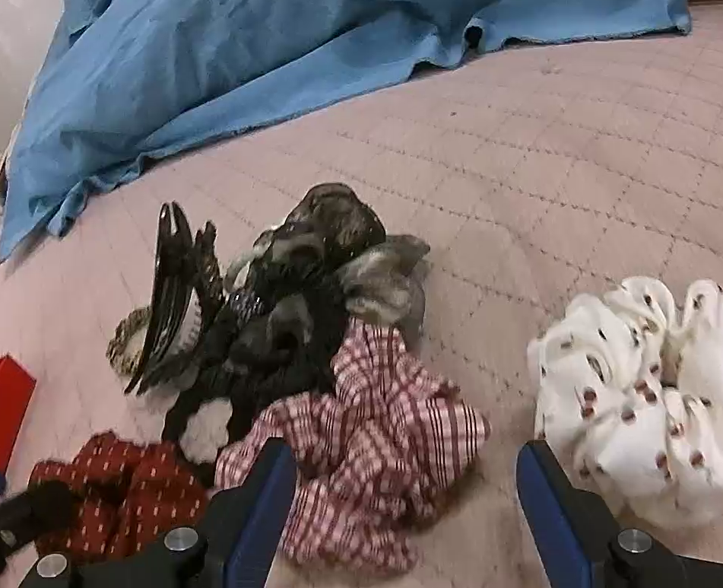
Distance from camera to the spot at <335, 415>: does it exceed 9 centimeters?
Yes.
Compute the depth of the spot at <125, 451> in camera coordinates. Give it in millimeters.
177 millimeters.
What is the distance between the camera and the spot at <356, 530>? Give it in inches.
5.0 inches.
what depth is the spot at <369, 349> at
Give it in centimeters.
15.4 centimeters.
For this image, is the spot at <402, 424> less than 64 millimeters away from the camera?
No.
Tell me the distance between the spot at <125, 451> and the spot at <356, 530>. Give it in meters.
0.114 meters.
